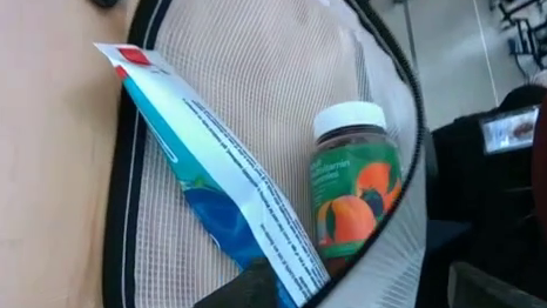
[request] By how much should the gripper move forward to bring its tips level with the blue-and-white packet near (227,218)? No need to be exact. Spell it out.
[reply] ninety-one millimetres
[request] How far is it from the fingertips to the small orange-labelled bottle near (351,187)? No need to be exact. Spell it out.
[reply] one hundred thirty-six millimetres
[request] left or right for the blue-and-white packet near (227,218)
[reply] left
